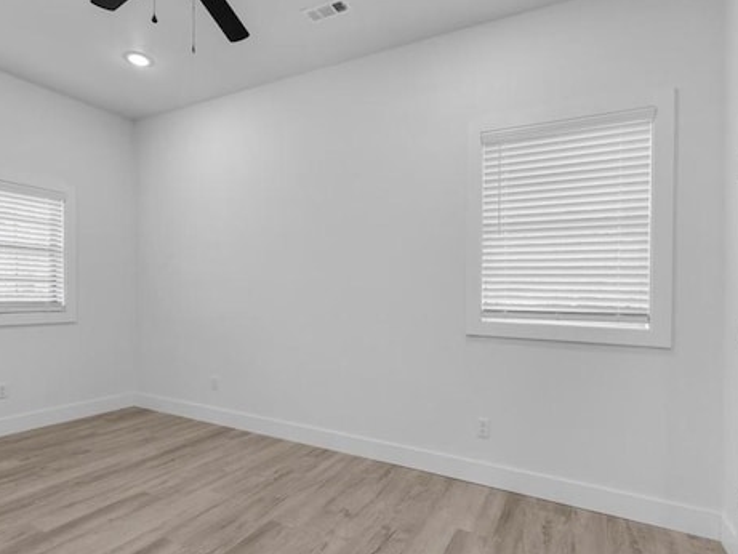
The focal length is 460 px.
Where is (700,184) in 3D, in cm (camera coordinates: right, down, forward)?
(181, -50, 263)

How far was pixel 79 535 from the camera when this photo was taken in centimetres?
235

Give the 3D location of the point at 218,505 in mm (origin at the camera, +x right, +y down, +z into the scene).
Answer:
(-914, 1381, 2749)

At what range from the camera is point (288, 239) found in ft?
13.1

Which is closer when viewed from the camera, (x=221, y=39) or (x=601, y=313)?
(x=601, y=313)

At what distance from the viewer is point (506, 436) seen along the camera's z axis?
10.1ft

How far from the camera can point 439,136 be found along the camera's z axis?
335 centimetres

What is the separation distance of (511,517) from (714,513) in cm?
104

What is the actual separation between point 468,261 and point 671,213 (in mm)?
1174

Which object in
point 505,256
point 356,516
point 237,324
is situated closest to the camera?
point 356,516

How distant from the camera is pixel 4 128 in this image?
397 cm

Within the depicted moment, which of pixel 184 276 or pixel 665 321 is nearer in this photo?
pixel 665 321

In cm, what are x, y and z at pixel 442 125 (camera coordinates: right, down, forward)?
(52, -107, 334)

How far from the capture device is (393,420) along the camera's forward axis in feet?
11.4

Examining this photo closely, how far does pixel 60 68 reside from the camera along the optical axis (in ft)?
12.7

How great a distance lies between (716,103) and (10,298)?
17.9 feet

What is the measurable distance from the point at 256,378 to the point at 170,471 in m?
1.12

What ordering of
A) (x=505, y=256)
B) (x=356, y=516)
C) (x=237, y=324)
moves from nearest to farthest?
(x=356, y=516) < (x=505, y=256) < (x=237, y=324)

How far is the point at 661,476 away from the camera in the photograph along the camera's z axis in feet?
8.73

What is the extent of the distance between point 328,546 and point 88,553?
1174 mm

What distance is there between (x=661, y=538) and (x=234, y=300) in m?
3.56

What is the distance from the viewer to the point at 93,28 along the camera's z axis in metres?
3.29

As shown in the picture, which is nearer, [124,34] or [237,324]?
[124,34]
